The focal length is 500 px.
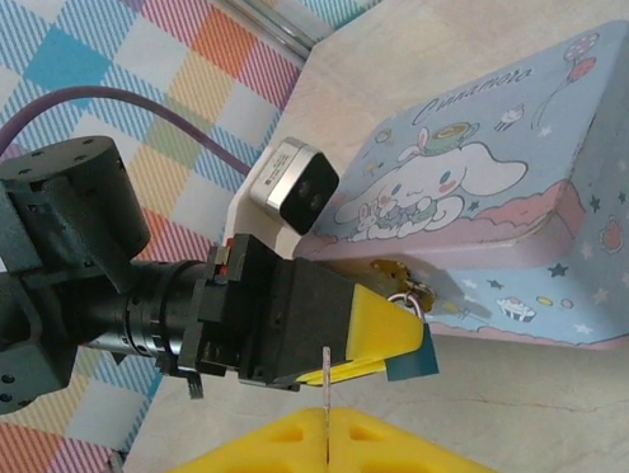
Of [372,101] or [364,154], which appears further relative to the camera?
[372,101]

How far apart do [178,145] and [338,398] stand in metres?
0.552

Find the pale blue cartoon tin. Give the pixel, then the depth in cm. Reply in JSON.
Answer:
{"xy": [529, 195], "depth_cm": 18.5}

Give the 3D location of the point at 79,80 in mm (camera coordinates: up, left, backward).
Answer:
(225, 340, -725)

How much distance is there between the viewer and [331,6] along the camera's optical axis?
30.64 inches

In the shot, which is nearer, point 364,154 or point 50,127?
point 364,154

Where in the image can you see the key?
[325, 385]

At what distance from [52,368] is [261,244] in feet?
0.434

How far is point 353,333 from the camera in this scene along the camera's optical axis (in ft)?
0.728

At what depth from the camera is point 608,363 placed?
0.228 meters

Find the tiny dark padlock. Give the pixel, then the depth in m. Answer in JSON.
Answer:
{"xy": [413, 365], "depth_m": 0.232}

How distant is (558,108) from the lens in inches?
8.05

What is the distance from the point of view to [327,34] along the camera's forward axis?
0.848 meters

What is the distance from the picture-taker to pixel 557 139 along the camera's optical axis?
19.3 cm

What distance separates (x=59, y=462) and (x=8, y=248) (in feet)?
1.964

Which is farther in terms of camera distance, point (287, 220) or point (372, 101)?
point (372, 101)

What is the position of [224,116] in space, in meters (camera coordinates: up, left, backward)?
(0.199, 0.150, -0.835)

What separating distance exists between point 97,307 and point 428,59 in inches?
15.24

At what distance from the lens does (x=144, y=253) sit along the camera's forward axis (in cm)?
76.6

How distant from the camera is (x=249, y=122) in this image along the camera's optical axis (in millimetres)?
859
